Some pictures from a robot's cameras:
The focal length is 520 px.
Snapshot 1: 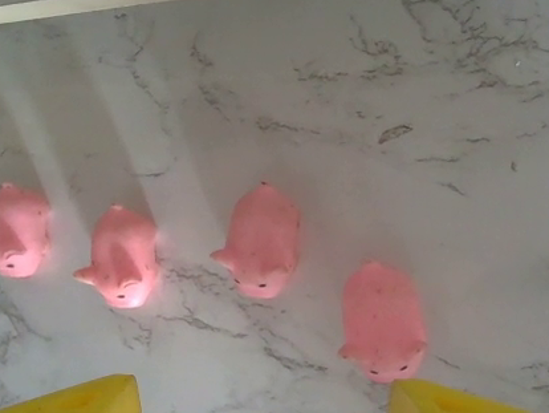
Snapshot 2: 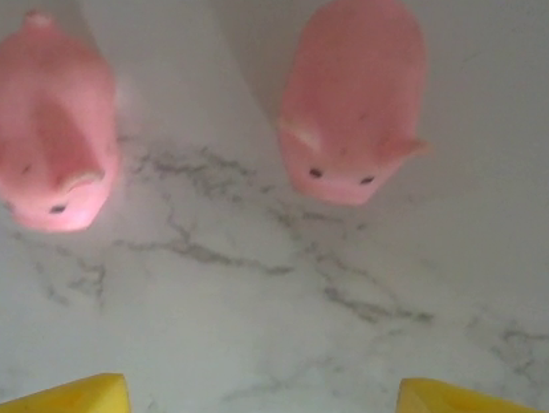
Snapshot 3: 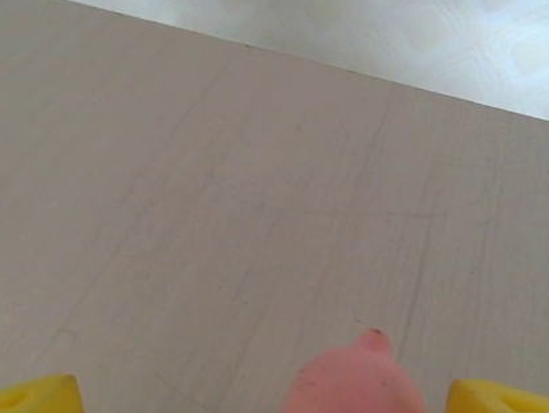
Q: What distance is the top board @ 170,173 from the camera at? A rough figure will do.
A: Around 16 centimetres.
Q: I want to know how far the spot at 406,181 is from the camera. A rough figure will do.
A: Around 16 centimetres.
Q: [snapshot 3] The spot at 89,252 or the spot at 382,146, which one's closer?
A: The spot at 89,252.
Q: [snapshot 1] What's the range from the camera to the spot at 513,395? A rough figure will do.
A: Around 20 centimetres.
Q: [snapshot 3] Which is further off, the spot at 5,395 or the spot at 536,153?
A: The spot at 536,153.
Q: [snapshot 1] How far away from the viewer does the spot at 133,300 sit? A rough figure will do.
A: Around 24 centimetres.
